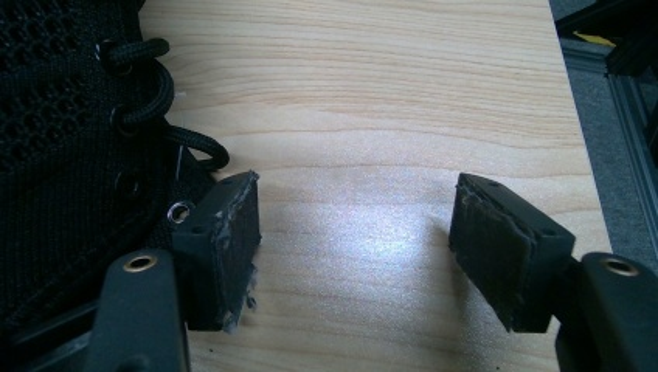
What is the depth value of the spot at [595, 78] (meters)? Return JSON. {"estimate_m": 0.973}
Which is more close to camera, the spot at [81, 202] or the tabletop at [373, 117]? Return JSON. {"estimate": "spot at [81, 202]"}
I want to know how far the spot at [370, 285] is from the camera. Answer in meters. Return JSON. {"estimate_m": 0.103}
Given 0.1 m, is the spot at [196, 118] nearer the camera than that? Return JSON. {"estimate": false}
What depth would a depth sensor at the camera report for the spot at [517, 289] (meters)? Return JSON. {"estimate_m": 0.068}
